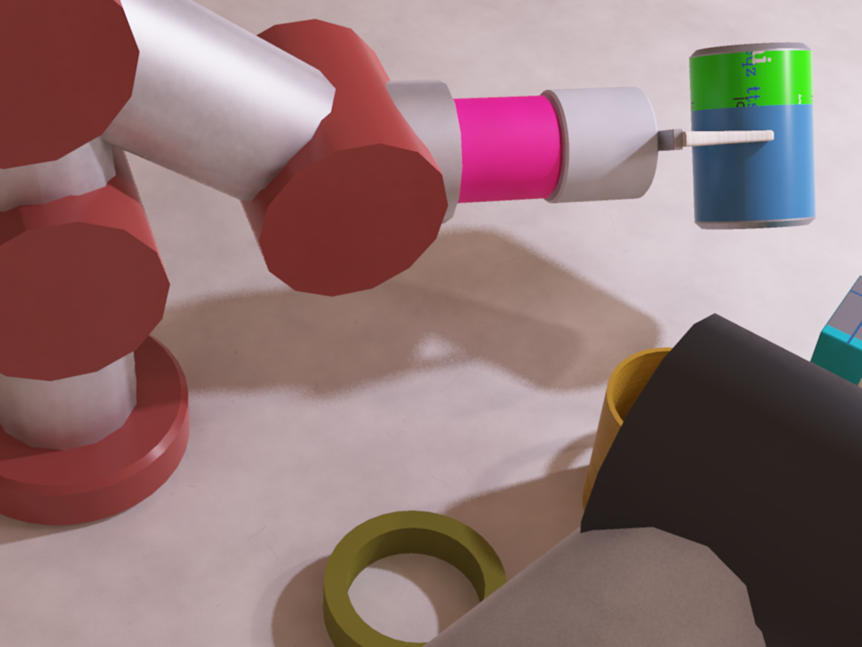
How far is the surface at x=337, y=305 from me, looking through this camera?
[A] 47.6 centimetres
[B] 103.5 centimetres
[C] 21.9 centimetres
B
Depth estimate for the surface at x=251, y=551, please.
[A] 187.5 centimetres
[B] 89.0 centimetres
B
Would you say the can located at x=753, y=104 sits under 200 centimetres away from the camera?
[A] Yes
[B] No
A
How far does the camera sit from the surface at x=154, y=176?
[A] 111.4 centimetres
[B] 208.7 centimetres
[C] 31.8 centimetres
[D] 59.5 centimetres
A
